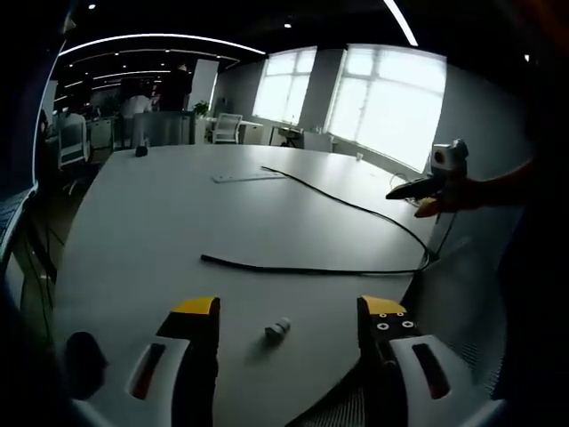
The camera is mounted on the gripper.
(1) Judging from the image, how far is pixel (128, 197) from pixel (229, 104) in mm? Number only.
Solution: 6363
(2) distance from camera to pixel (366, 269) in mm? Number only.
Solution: 356
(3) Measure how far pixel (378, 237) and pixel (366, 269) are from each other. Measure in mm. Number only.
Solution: 168
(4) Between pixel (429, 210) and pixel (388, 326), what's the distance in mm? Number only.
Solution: 287
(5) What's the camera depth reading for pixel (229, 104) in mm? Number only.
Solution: 5342
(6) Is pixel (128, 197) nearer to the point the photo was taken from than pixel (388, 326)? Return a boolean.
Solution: False
